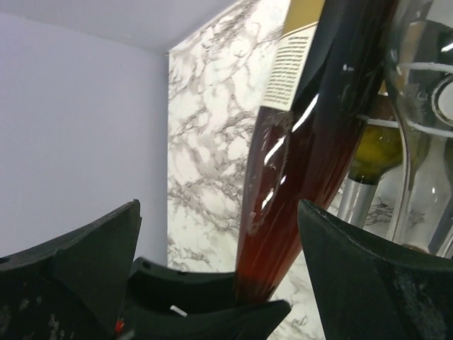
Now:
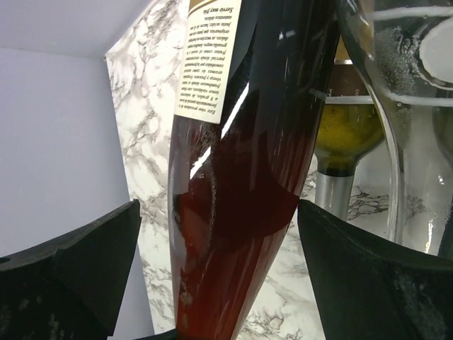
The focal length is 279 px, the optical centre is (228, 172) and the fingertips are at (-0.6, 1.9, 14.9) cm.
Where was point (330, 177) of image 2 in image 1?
[357, 183]
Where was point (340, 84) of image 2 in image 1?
[378, 110]
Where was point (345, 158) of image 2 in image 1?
[373, 169]
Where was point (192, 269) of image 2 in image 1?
[255, 233]
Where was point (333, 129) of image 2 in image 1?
[367, 145]
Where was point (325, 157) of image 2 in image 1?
[356, 166]
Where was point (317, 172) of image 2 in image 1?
[347, 178]
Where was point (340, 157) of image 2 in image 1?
[369, 168]
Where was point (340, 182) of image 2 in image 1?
[365, 188]
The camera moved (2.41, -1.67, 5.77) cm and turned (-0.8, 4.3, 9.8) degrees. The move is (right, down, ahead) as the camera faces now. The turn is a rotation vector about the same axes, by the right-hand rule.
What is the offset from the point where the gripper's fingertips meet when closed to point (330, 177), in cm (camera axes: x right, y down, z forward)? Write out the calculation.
In image 1: (357, 183)
Lens distortion: small
With the camera's turn undone = (357, 183) rotated by (0.8, -4.3, -9.8) degrees = (332, 159)
Shift in y = 159 - 177 = -18 px
Pixels from centre = 159 - 172 = -13 px
Depth = (focal length × move down - pixels from centre × move ahead) / shift = (279 × (-1.67) - (-13) × 5.77) / (-18) = (-465.93 - (-75.01)) / (-18) = -390.92 / (-18) = 21.7 cm
Right of the camera = (x - centre x) × depth / focal length = (330 - 228) × 21.7 / 279 = 7.9 cm
Down from the camera = (y - centre y) × depth / focal length = (177 - 172) × 21.7 / 279 = 0.4 cm
From the fingertips = (right, down, depth) - fingertips = (7.9, 0.4, 21.7) - (-0.6, 1.9, 14.9) = (8.5, -1.5, 6.8) cm
Would closing now pinch that exact spot? no
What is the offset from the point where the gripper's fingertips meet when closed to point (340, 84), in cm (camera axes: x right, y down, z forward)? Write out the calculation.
In image 1: (378, 110)
Lens distortion: small
With the camera's turn undone = (378, 110) rotated by (0.8, -4.3, -9.8) degrees = (340, 86)
Shift in y = 86 - 84 = 2 px, too small to triangulate
Depth ≈ 17.7 cm
Right of the camera = (x - centre x) × depth / focal length = (340 - 228) × 17.7 / 279 = 7.1 cm
Down from the camera = (y - centre y) × depth / focal length = (84 - 172) × 17.7 / 279 = -5.6 cm
From the fingertips = (right, down, depth) - fingertips = (7.1, -5.6, 17.7) - (-0.6, 1.9, 14.9) = (7.7, -7.5, 2.8) cm
Would closing now pinch that exact spot? no
